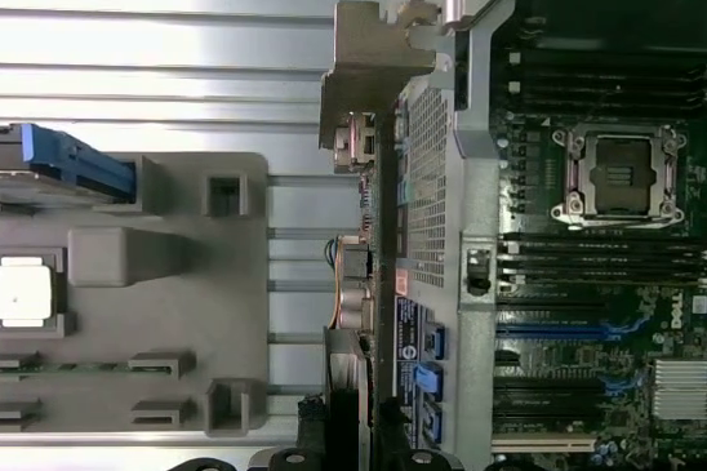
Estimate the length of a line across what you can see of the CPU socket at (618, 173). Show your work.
Physical size ≈ 7.4 cm
Edge pixels: (617, 225), (619, 125)
Size in pixels = √((619 - 617)² + (225 - 125)²) = 100 px
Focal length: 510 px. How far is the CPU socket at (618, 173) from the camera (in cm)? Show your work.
Distance = focal length × physical size / size in pixels = 510 × 7.4 / 100 = 37.7 cm
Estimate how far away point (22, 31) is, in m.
0.373
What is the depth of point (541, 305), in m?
0.372
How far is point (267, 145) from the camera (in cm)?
38.2
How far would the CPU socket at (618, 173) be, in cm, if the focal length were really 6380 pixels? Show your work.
Distance = focal length × physical size / size in pixels = 6380 × 7.4 / 100 = 472.1 cm
